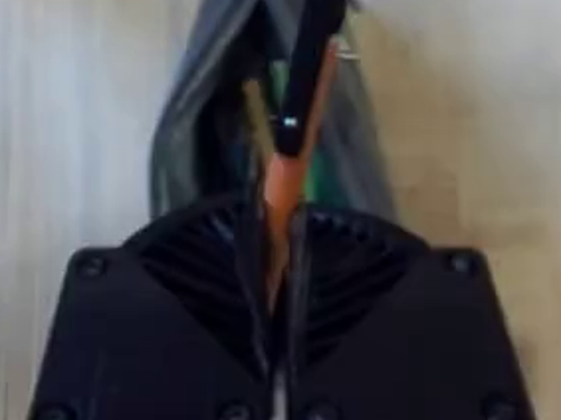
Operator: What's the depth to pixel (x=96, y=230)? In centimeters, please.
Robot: It's 40.0 cm away.
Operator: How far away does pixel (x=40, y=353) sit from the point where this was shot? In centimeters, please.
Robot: Pixel (x=40, y=353) sits about 38.9 cm away.
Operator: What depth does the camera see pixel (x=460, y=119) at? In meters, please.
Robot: It's roughly 0.405 m from the lens.
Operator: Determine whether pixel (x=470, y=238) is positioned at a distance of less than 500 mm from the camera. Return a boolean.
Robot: true
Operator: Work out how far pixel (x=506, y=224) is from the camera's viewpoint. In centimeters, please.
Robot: 39.5 cm, roughly.
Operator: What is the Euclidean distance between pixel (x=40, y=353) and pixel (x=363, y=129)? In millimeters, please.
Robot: Straight line: 207 mm.
